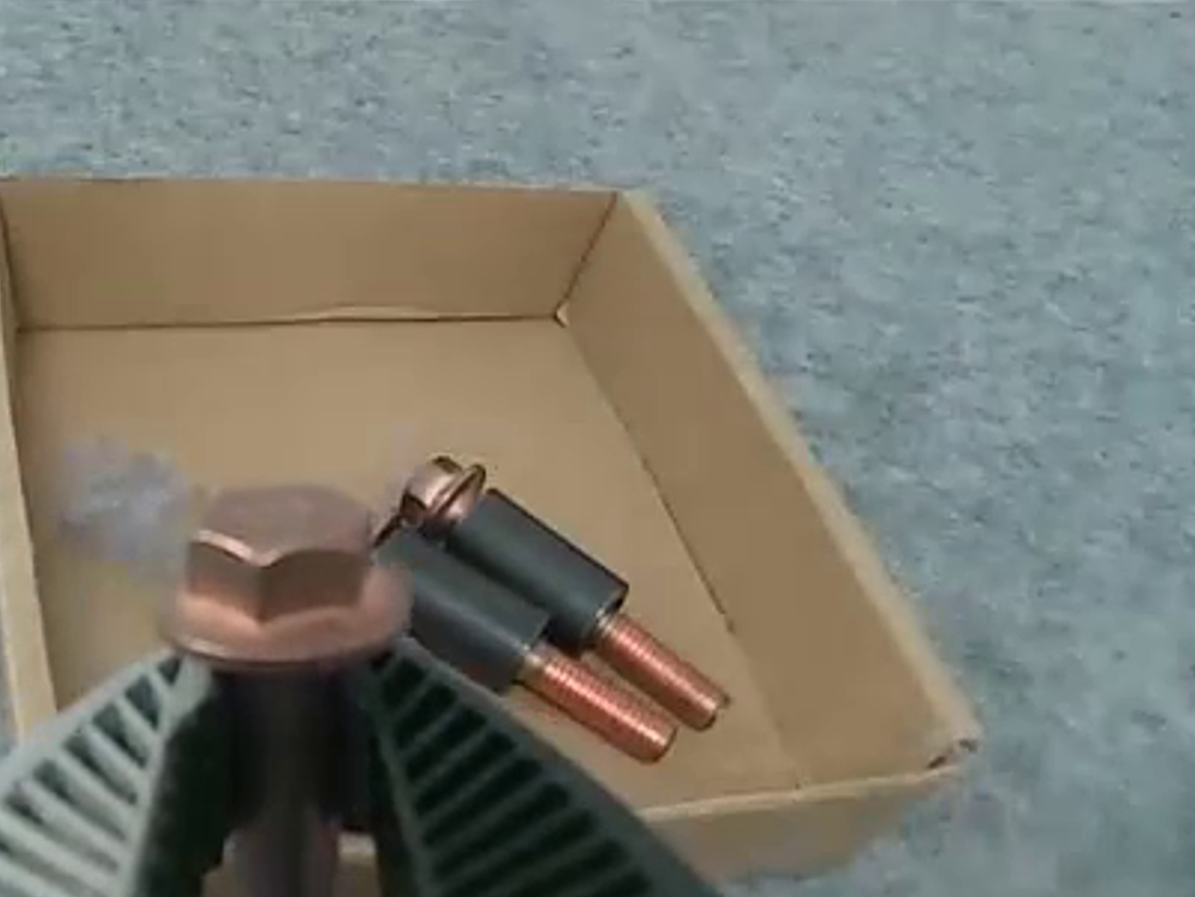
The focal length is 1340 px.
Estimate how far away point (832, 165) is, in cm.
38.6
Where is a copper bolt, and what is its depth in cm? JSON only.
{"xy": [284, 597], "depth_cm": 10.9}
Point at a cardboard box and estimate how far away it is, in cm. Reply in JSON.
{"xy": [332, 335], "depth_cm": 28.6}
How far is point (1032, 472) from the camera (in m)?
0.308
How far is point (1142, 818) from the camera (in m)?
0.232
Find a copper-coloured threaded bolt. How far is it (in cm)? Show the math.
Location: (603, 707)
Opposite edges: (525, 657), (666, 747)
Apparent span = √((666 − 525)² + (747 − 657)²) = 167 px
Physical span ≈ 2.8 cm
Distance from the camera = focal length × physical span / apparent span = 1340 × 2.8 / 167 = 22.5 cm
